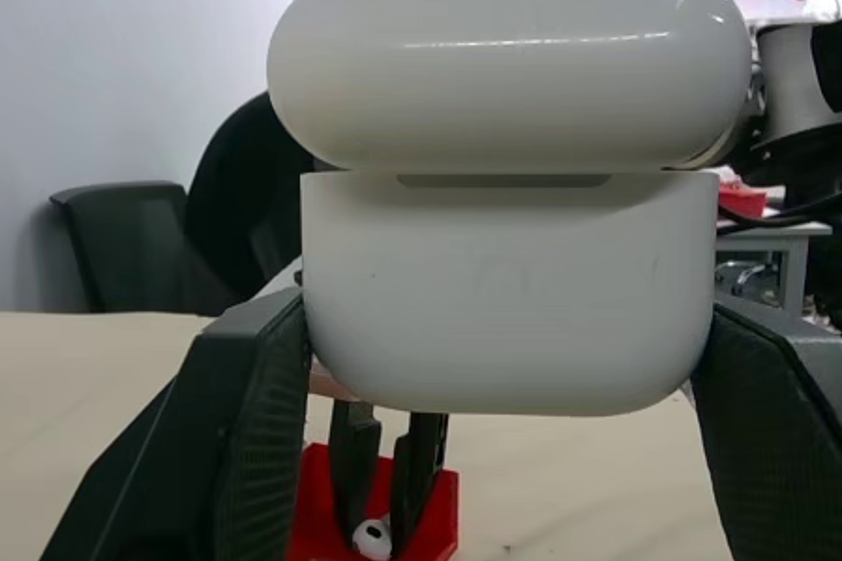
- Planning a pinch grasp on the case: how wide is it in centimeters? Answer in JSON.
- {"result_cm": 2.7}
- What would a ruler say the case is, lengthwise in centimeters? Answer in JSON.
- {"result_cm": 5.0}
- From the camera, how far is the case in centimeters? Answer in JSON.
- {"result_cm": 8.6}
